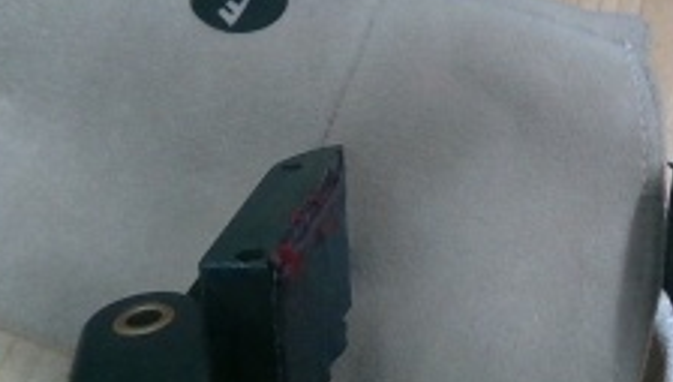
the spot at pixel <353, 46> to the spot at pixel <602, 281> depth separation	3 centimeters
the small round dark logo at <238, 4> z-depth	13 centimeters
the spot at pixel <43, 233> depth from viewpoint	11 centimeters
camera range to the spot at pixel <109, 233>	11 centimeters
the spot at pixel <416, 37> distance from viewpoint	12 centimeters
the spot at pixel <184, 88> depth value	12 centimeters
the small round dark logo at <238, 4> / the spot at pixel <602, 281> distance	8 centimeters
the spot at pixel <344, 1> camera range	13 centimeters
